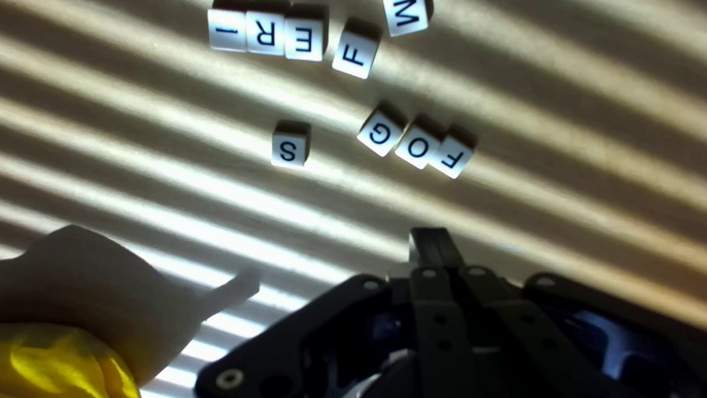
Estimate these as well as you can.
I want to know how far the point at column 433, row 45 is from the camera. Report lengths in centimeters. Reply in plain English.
That's 20.9cm.

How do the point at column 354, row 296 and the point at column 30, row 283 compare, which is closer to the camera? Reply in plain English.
Pretty sure it's the point at column 354, row 296.

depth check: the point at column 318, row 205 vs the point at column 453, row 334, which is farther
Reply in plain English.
The point at column 318, row 205 is the farther one.

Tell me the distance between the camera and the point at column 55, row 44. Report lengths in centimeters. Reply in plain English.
Its depth is about 21.9cm.

